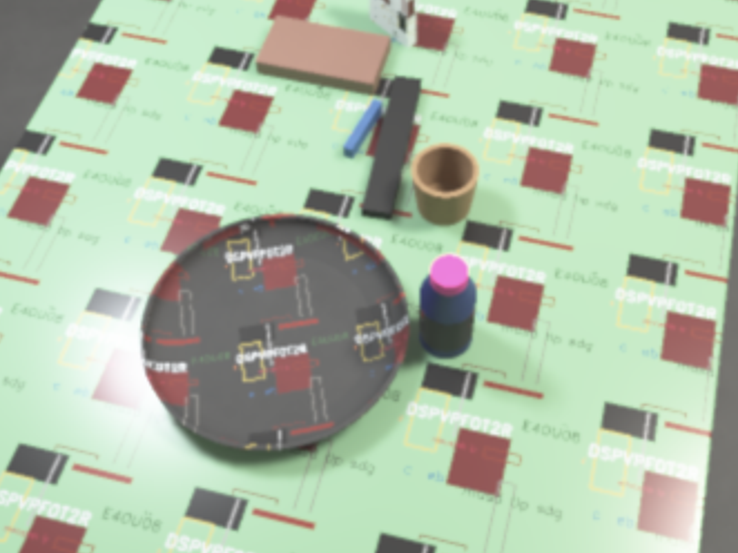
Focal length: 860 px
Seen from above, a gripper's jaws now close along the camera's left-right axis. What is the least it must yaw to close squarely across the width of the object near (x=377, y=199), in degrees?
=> 16 deg.
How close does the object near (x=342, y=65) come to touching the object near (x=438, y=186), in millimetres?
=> 126 millimeters.
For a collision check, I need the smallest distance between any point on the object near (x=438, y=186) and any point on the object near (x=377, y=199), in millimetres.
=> 19 millimeters.
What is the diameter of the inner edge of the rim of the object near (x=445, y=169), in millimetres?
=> 53 millimeters.
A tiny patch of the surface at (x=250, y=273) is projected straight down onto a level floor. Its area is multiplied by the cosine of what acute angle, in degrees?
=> 1 deg.
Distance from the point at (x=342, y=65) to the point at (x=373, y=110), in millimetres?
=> 67 millimeters.
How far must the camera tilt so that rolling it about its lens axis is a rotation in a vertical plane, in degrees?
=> 58 deg.
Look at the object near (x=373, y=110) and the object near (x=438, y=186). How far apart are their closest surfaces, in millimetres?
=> 77 millimeters.
